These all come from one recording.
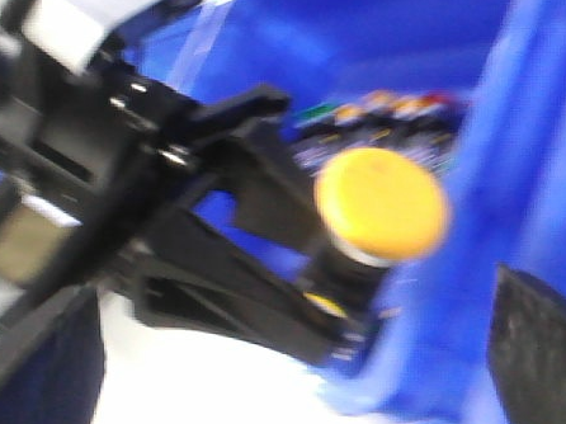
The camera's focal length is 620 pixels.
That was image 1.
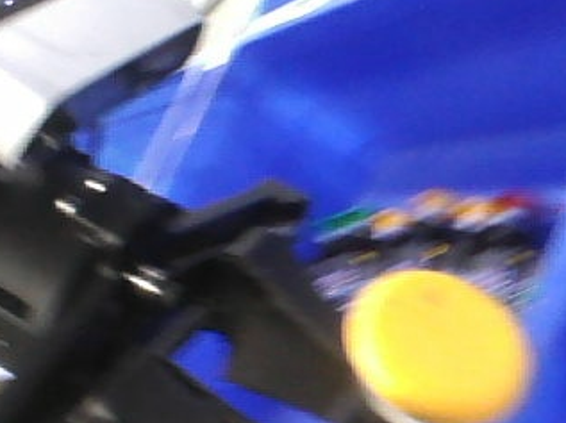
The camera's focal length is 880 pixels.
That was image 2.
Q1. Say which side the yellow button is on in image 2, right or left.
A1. Right.

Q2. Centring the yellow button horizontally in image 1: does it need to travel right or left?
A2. Left.

